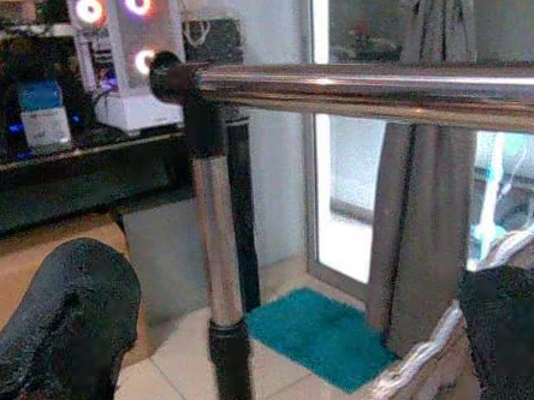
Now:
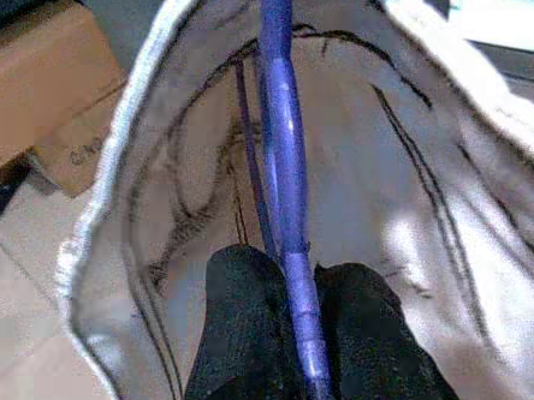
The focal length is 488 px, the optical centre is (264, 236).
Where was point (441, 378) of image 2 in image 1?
on the gripper
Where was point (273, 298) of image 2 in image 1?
on the gripper
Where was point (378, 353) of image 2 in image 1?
on the gripper
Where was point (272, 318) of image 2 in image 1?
on the gripper
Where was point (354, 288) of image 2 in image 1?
on the gripper
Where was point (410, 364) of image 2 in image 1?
on the gripper
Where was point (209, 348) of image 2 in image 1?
on the gripper
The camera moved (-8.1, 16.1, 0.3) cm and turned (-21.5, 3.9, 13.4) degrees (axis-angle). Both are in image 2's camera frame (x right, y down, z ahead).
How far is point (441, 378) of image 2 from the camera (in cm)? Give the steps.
In image 1: it moves with the camera, so can't triangulate
Estimated depth ≈ 6.7 cm
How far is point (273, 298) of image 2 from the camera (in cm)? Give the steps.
In image 1: it moves with the camera, so can't triangulate
Estimated depth ≈ 7.3 cm
